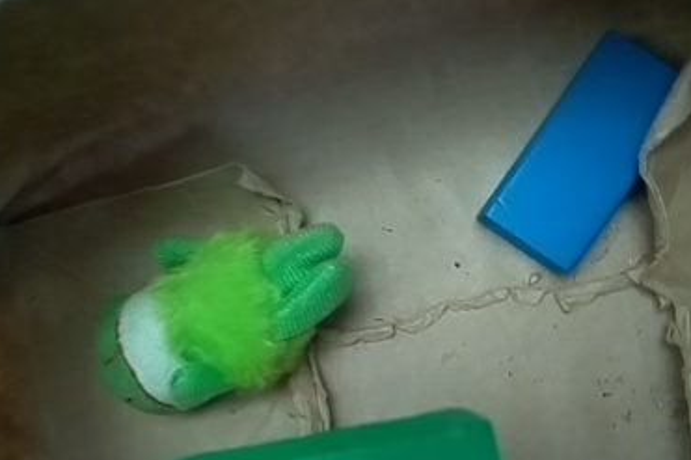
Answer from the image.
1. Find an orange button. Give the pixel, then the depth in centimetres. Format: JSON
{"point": null, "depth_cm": null}
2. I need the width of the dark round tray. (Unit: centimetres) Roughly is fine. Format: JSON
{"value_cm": null}
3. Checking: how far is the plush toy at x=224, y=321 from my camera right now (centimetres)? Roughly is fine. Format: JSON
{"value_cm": 16}
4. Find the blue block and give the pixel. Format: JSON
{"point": [583, 149]}
